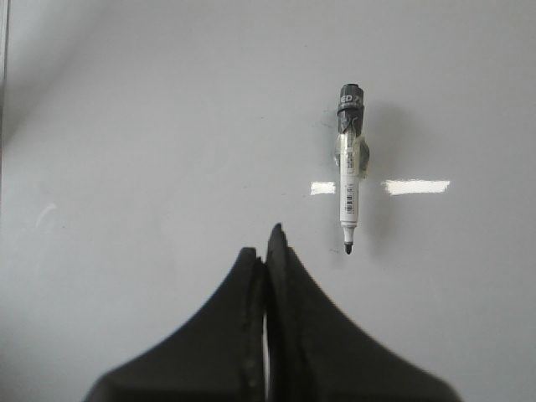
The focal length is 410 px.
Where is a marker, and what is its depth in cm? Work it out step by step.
Pixel: (353, 150)
Opposite edges: (352, 84), (352, 247)
Size in the image = 247 - 84 = 163 px
Real size ≈ 12.9 cm
Depth = focal length · real size / size in the image = 410 · 12.9 / 163 = 32.4 cm
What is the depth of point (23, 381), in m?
0.35
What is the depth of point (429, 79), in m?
0.36
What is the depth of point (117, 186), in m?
0.36
